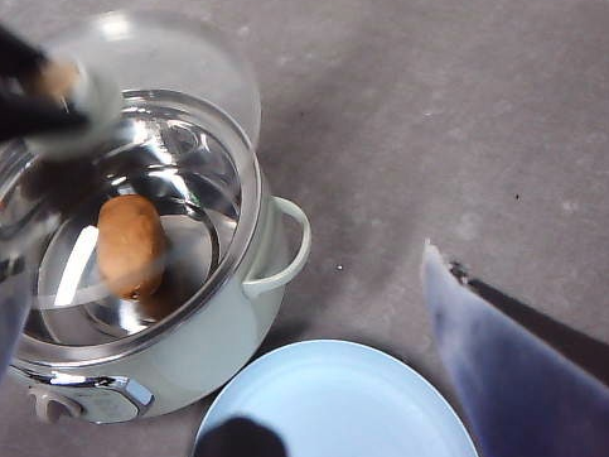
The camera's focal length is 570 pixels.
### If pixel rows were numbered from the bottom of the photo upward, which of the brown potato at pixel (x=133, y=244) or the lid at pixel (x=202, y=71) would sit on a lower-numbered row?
The brown potato.

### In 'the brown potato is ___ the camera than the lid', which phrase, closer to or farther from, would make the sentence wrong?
Farther from.

